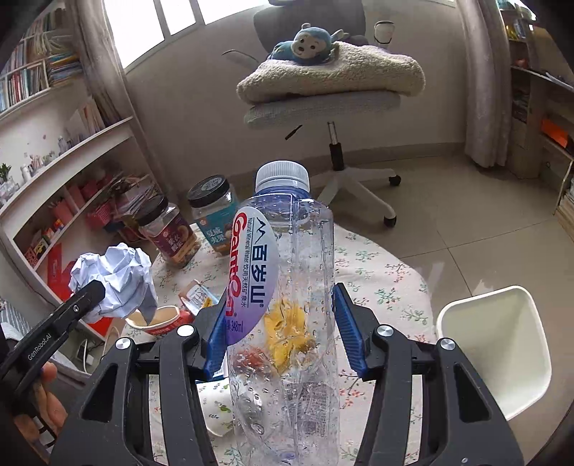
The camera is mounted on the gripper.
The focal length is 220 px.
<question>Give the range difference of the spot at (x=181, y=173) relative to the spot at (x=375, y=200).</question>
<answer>Approximately 533 millimeters.</answer>
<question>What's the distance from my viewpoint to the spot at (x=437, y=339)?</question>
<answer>It's roughly 236 millimeters from the lens.</answer>
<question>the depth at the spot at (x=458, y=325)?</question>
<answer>278 millimeters or so.</answer>
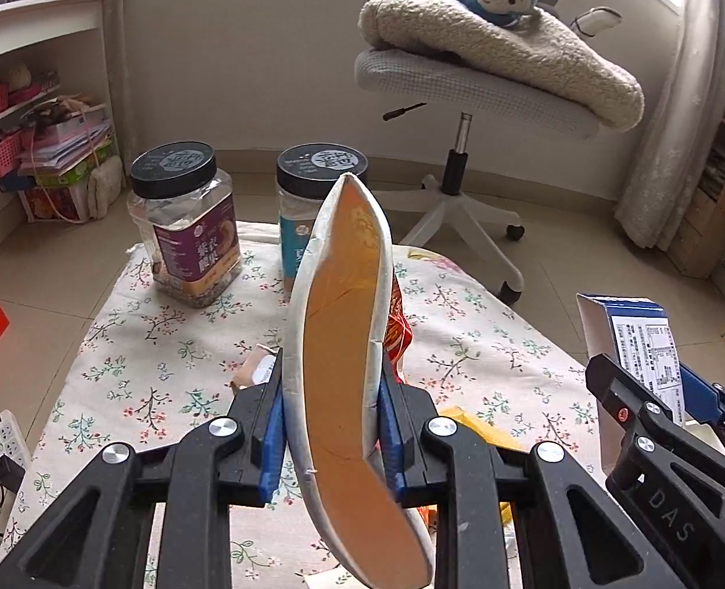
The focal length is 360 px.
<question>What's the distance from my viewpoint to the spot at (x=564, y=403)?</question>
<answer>It's roughly 344 millimeters from the lens.</answer>
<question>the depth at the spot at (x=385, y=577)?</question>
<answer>95 millimeters or so.</answer>
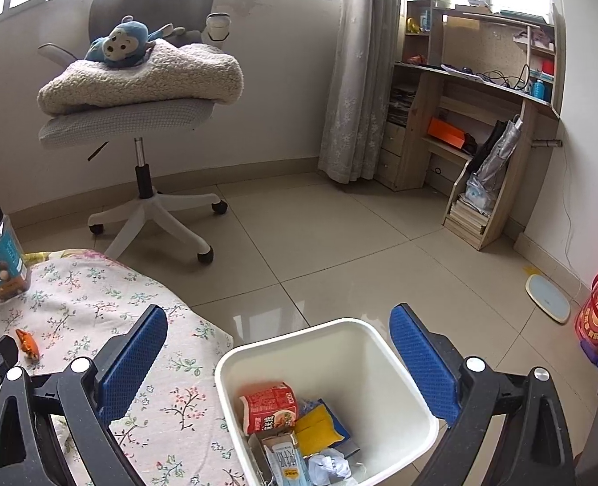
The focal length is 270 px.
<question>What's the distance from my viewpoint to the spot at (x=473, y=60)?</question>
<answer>It's roughly 1057 millimeters from the lens.</answer>
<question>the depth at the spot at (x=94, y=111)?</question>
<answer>446 millimeters or so.</answer>
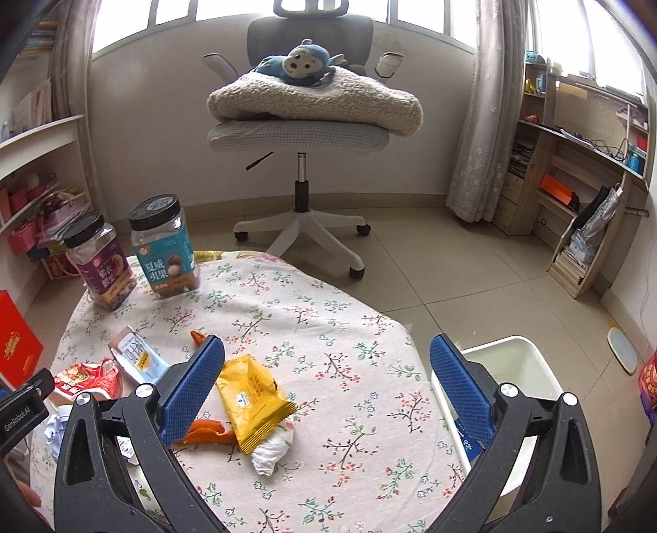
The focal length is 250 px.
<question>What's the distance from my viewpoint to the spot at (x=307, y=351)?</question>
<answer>It's roughly 325 millimeters from the lens.</answer>
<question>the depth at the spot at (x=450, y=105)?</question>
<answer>1103 millimeters or so.</answer>
